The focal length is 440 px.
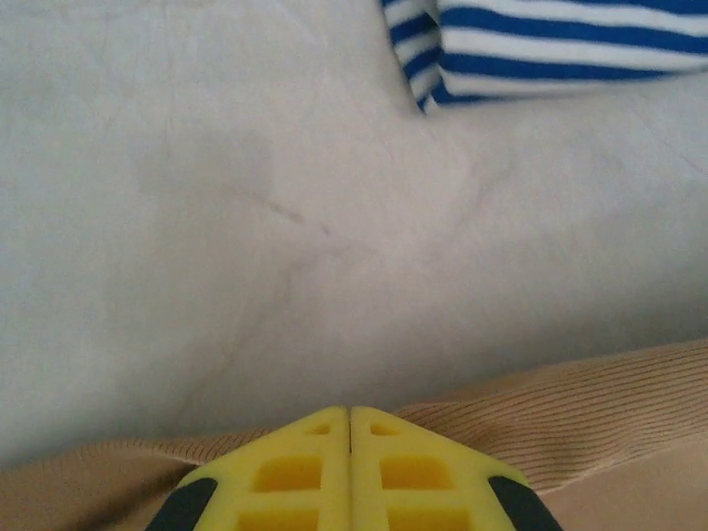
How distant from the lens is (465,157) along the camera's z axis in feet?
0.404

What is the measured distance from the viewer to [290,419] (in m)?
0.123

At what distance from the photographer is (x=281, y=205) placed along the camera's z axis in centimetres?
11.1

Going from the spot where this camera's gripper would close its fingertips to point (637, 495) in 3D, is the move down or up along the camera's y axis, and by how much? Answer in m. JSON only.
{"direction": "down", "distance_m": 0.050}

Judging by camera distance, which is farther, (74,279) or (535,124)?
(535,124)

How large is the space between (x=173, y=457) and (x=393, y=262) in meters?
0.074

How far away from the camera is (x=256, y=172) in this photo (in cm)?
10.7

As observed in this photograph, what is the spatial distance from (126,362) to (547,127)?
134 millimetres

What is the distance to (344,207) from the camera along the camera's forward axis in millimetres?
116

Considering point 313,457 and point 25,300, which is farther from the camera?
point 25,300

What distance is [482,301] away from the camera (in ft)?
0.442

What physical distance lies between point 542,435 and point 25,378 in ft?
0.429

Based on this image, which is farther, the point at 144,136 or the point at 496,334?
the point at 496,334

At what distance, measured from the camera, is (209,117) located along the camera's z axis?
10.2 cm

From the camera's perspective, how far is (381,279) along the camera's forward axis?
0.403ft

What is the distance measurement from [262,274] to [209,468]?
2.18 inches

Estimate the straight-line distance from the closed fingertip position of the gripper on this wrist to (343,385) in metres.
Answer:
0.033

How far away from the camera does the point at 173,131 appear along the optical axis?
10.0 centimetres

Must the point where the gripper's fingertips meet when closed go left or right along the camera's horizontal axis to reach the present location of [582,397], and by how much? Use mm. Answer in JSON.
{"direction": "right", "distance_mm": 63}

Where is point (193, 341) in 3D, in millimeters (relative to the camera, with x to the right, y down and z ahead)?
(-40, 19, 111)

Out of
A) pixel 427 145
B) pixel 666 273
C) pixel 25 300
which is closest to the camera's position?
pixel 25 300

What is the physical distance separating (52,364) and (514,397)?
116mm

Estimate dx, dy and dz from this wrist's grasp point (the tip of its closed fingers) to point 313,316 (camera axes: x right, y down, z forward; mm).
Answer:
(-10, -22, 26)

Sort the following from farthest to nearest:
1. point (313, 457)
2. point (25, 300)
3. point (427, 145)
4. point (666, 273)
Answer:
point (666, 273) → point (427, 145) → point (25, 300) → point (313, 457)

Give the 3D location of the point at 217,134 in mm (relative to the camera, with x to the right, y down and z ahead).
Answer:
(-31, -32, 103)

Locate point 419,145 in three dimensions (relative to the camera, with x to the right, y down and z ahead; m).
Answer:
(0.020, -0.033, 0.119)

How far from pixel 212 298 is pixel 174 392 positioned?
1.06 inches
